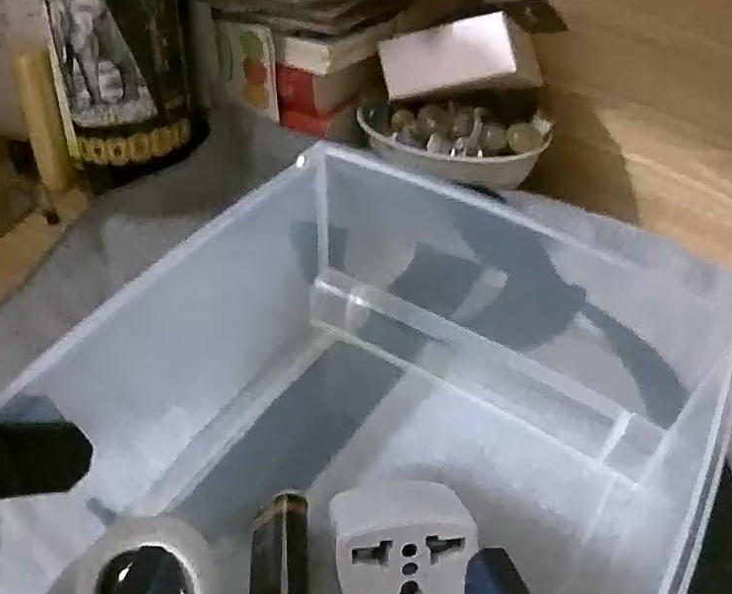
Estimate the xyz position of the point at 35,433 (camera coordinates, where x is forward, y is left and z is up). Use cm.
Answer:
(12.7, 7.8, -3.0)

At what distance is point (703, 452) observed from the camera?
0.141 meters

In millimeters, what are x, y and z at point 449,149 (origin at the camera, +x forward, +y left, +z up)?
(304, -43, 76)

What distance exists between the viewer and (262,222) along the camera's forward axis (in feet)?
0.676

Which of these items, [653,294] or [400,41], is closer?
[653,294]

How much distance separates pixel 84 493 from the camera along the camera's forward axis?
179 mm

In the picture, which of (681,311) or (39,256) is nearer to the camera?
(681,311)

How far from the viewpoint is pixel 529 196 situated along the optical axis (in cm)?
32.1

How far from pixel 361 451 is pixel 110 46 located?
0.214 m

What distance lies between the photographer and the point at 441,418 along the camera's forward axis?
0.223 meters

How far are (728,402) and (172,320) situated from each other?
165 mm

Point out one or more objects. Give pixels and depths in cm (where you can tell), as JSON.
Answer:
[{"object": "clear plastic bin", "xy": [533, 333]}, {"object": "white travel adapter", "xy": [407, 560], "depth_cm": 13.8}]

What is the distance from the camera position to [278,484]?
0.650 feet

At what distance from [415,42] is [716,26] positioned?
0.170m

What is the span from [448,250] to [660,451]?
105 mm

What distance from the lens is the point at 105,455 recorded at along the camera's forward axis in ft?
0.579

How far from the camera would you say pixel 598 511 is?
0.194 meters

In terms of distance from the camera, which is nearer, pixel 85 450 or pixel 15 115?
pixel 85 450
